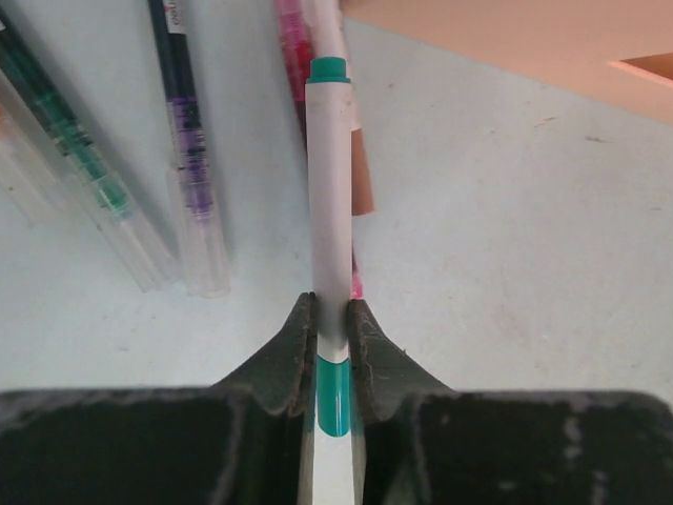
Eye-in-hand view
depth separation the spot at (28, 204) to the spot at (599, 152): 6.7 centimetres.
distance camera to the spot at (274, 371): 8.6 centimetres.
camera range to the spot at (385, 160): 17.2 centimetres.
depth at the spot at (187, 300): 16.1 centimetres.
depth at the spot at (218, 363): 17.1 centimetres.
